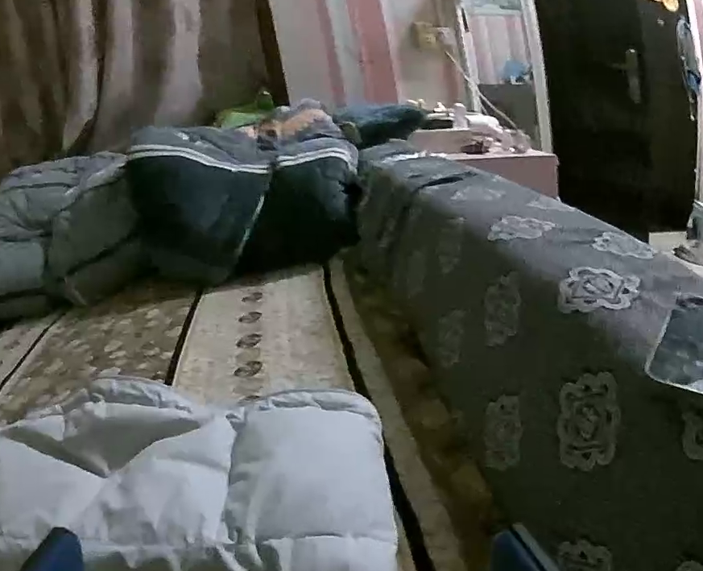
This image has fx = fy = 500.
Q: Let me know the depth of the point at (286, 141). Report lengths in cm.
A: Around 153.1 cm.
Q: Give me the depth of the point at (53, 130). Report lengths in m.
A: Around 1.881 m.
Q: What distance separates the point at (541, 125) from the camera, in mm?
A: Around 2281 mm.
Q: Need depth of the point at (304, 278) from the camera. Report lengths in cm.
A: Around 112.3 cm.
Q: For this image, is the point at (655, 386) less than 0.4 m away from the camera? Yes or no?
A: Yes.
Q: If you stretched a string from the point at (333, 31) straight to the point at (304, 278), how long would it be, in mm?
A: Around 1457 mm.
